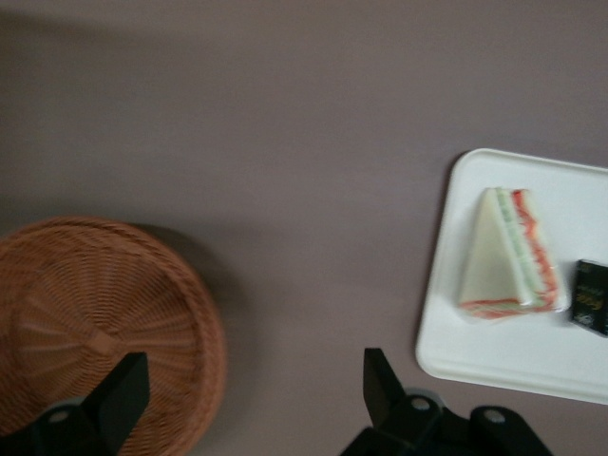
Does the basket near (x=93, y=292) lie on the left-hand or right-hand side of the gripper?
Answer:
Left
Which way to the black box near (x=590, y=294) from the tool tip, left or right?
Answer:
Right
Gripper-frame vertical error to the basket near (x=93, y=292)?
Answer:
0.058m down
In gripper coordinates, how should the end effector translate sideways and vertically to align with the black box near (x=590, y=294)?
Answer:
0.318m to the right / 0.052m down
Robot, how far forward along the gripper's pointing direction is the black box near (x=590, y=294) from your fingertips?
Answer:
0.222m
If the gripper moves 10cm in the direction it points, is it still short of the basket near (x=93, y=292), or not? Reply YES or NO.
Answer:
YES
